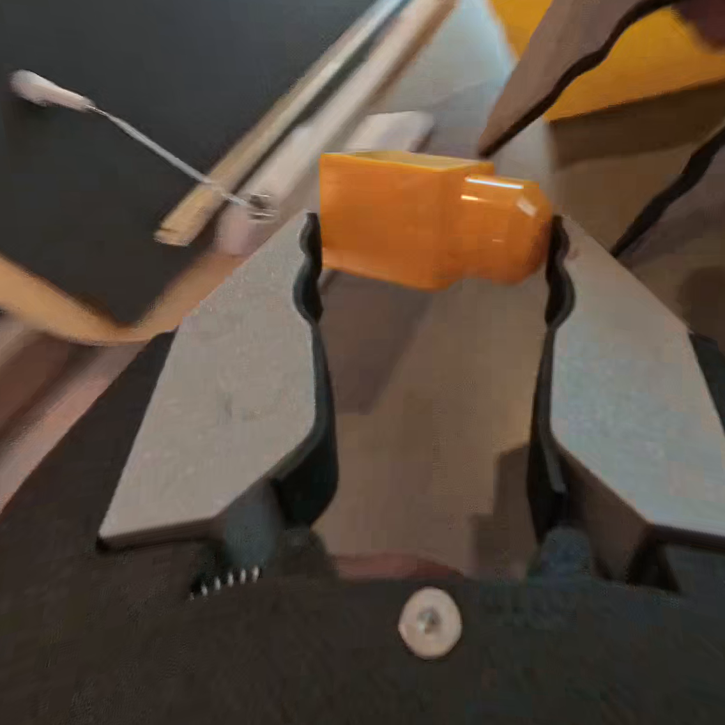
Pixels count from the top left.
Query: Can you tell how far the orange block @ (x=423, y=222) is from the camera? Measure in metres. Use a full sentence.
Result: The orange block @ (x=423, y=222) sits 0.119 m from the camera.
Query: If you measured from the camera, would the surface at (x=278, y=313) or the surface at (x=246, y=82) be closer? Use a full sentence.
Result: Of the two, the surface at (x=278, y=313) and the surface at (x=246, y=82), the one nearest the camera is the surface at (x=278, y=313).
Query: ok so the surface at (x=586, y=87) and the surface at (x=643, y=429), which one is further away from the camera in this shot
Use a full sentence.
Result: Depth comparison of the surface at (x=586, y=87) and the surface at (x=643, y=429): the farther is the surface at (x=586, y=87).
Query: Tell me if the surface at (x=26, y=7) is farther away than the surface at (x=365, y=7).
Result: no
